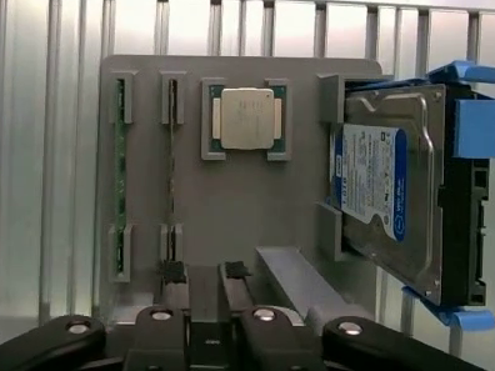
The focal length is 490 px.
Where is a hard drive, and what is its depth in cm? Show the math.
Position in the image: (406, 196)
Endpoints: (410, 85), (410, 286)
Apparent size = 286 - 85 = 201 px
True size: about 10.1 cm
Depth = focal length * true size / apparent size = 490 * 10.1 / 201 = 24.6 cm
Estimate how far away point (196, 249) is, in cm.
36.3
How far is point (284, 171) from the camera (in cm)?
36.6
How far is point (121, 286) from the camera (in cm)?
36.1
